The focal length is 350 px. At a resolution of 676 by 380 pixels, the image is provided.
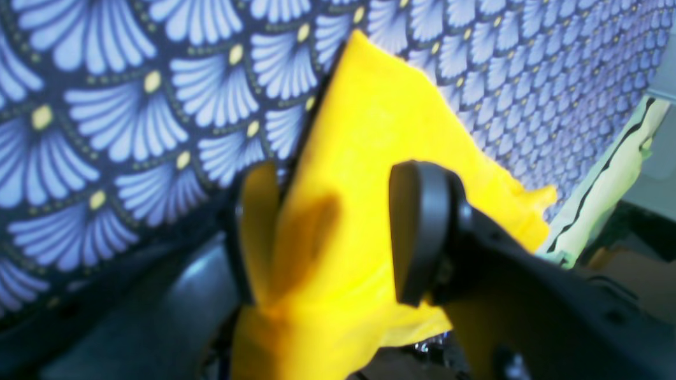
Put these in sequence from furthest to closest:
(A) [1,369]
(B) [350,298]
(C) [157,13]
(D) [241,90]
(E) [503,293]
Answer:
(B) [350,298]
(D) [241,90]
(C) [157,13]
(E) [503,293]
(A) [1,369]

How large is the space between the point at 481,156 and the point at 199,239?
0.667 ft

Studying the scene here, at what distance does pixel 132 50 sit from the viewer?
0.094 meters

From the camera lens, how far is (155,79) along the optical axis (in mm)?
101

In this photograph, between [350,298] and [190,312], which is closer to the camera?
[190,312]

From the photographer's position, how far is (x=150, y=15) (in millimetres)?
94

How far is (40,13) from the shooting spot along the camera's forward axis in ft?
0.259

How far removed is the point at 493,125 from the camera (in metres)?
0.276

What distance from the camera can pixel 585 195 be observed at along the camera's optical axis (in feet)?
2.412

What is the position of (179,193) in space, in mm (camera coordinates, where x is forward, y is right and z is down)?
(122, -56, 1)

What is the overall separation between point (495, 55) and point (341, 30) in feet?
0.442

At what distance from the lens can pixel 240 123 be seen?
4.98 inches

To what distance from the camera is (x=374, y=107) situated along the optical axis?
5.61 inches

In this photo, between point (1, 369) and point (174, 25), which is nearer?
point (1, 369)

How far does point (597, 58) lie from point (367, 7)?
34.6 centimetres

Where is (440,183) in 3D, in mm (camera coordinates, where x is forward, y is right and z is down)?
(91, 27, -2)

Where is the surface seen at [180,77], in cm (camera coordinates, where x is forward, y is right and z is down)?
(10.5, -4.7, -3.4)

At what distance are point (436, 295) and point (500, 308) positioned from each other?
2.4 cm

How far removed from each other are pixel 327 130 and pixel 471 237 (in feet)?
0.254

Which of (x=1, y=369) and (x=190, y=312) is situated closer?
(x=1, y=369)

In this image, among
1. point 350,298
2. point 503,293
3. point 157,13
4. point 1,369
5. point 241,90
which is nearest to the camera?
point 1,369

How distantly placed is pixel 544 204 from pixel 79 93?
1.204 ft

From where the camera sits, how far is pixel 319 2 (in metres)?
0.126
